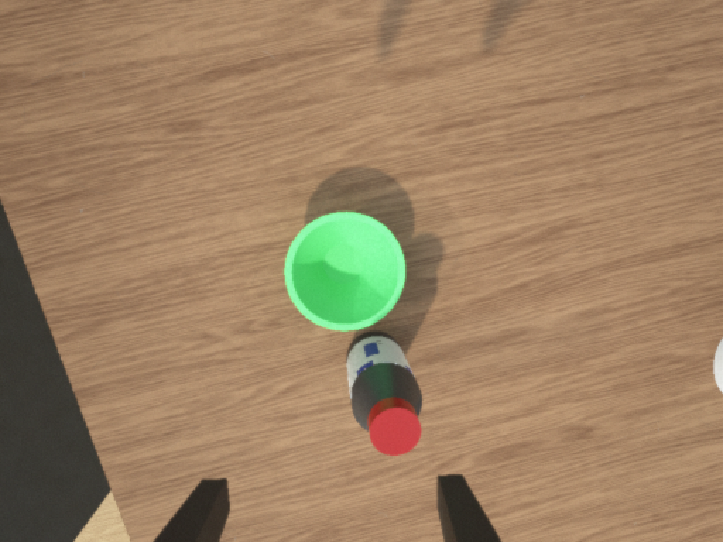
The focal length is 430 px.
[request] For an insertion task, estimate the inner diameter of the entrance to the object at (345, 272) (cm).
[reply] 7.5cm
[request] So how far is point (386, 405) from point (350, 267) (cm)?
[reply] 12.7cm
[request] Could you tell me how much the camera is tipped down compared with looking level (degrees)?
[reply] 79°
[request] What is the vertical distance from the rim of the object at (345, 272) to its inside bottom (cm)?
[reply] 3.9cm
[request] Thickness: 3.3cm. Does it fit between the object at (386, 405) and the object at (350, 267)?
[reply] No
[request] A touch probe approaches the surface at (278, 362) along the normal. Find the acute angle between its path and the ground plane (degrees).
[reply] 90°
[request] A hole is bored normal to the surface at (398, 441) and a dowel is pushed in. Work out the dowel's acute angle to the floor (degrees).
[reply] 90°
